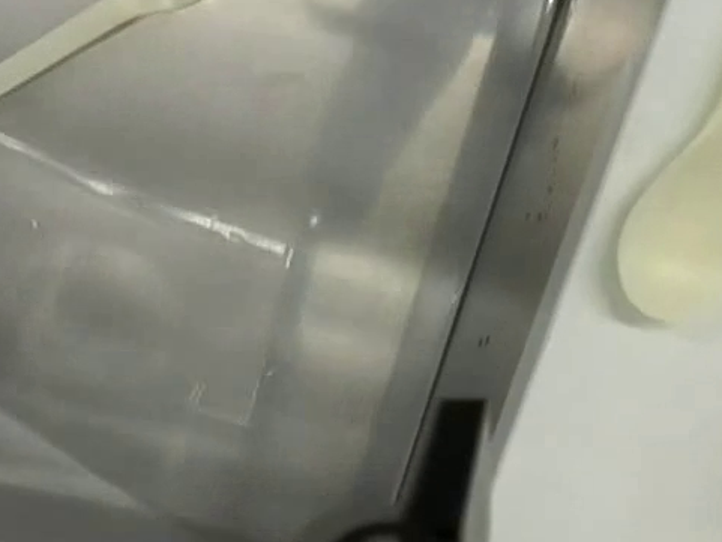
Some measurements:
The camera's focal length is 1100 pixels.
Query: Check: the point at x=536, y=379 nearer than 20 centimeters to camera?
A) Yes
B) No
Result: B
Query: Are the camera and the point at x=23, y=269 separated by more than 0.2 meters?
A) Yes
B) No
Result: A
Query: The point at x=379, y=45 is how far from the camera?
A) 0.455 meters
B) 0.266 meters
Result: A
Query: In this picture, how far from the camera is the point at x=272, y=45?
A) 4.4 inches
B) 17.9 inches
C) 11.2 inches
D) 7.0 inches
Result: B
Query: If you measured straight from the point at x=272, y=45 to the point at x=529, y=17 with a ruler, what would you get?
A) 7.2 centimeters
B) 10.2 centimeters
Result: B
